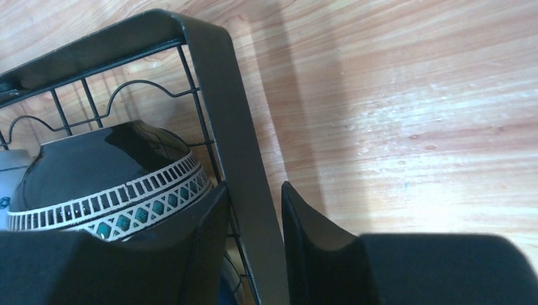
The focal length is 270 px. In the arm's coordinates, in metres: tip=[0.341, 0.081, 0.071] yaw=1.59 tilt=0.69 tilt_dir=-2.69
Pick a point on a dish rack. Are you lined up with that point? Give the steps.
Dish rack: pixel (157, 31)
Going straight down, the gripper lands at: (282, 160)
Error right in the picture ≈ -0.062 m
Error up in the picture ≈ 0.082 m
Picture right, in the arm's axes = (cos(yaw), sin(yaw)) = (cos(1.59), sin(1.59)) = (-0.019, 1.000)
Picture up, in the arm's axes = (-sin(yaw), cos(yaw)) = (-1.000, -0.019)
Move = error right × picture right + error up × picture up = -0.062 × (-0.019, 1.000) + 0.082 × (-1.000, -0.019) = (-0.081, -0.064) m
Target = tip + move = (0.341, 0.081) + (-0.081, -0.064) = (0.260, 0.017) m
Length of the move = √((-0.081)² + (-0.064)²) = 0.103 m
Lined up (within 0.02 m)? 0.103 ≥ 0.02, so no
